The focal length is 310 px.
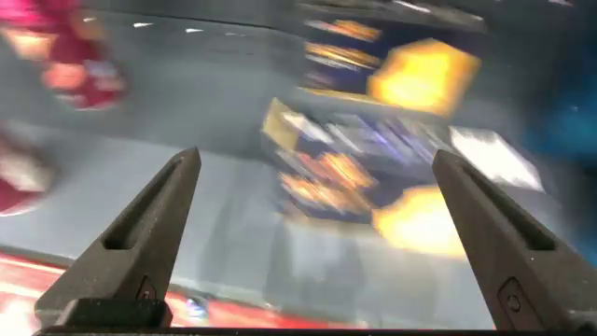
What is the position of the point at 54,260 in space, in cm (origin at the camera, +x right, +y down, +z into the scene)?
(-20.4, 7.9, 25.4)

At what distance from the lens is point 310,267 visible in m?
0.259

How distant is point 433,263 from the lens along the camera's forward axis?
0.264m

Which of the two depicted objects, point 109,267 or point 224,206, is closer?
point 109,267

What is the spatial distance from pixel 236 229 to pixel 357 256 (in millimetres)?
111

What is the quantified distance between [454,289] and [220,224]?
8.25 inches

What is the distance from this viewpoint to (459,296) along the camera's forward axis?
0.249 m

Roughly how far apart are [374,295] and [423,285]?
0.143 feet

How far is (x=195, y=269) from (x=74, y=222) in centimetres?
12.3

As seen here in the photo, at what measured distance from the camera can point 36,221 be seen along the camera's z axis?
0.273 m

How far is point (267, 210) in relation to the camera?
291 mm

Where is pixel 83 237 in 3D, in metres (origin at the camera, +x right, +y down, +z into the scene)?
(-0.189, 0.062, 0.266)

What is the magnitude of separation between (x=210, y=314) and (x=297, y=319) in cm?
7.0

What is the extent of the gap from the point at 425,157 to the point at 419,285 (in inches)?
4.58

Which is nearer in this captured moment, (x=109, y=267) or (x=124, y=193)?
(x=109, y=267)

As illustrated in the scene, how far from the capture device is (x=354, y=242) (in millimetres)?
274

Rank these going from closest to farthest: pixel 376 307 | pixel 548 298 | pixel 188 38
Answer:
1. pixel 548 298
2. pixel 376 307
3. pixel 188 38

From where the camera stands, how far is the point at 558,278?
0.223ft

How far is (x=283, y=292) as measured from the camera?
24.8cm

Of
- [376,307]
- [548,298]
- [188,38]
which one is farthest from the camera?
[188,38]

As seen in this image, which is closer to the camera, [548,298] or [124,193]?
[548,298]

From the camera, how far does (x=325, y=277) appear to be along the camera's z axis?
25.4 cm

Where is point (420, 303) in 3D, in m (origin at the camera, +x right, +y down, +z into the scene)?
(0.098, 0.111, 0.245)
